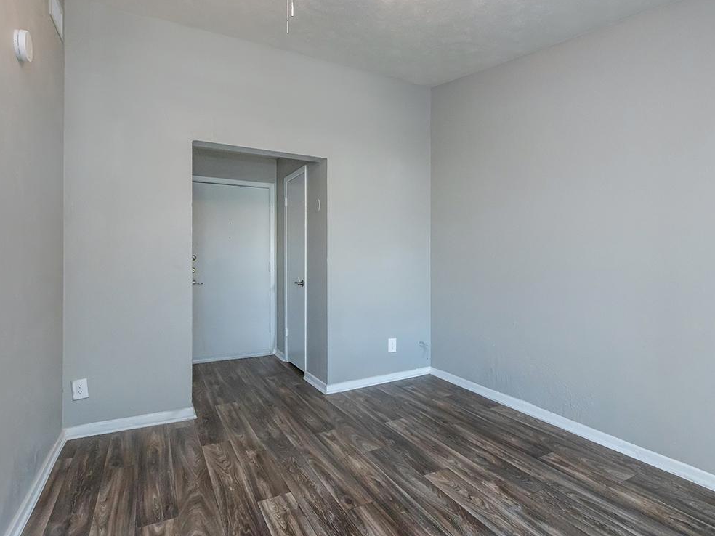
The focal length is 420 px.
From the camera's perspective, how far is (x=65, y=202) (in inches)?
108

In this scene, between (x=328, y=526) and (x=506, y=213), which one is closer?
(x=328, y=526)

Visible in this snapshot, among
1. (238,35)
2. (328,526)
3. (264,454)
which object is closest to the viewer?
(328,526)

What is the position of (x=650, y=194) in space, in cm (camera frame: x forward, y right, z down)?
(240, 176, -44)

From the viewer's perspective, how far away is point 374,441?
278 cm

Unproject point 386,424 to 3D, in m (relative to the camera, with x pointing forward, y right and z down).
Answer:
(3.03, 0.21, 1.12)

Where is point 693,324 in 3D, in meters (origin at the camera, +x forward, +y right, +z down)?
(2.23, 1.88, 0.31)

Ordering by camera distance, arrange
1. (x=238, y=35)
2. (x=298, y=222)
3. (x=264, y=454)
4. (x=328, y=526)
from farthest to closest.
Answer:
(x=298, y=222) > (x=238, y=35) > (x=264, y=454) > (x=328, y=526)

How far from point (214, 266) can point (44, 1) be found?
9.19 feet

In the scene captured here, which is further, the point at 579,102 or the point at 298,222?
the point at 298,222

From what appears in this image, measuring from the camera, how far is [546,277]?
9.91 ft

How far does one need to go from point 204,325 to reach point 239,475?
2.58 metres

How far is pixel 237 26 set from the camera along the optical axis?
9.76 feet

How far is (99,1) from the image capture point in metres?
2.75

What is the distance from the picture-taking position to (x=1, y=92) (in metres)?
1.75

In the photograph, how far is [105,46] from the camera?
2829 mm

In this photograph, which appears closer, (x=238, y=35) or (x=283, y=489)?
(x=283, y=489)

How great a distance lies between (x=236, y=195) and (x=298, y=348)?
73.2 inches

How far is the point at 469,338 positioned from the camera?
12.1 feet

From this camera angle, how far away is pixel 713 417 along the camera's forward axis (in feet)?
7.08

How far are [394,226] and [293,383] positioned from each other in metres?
1.74

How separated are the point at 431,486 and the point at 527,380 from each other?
134 centimetres

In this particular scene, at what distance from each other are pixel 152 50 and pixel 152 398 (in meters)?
2.40
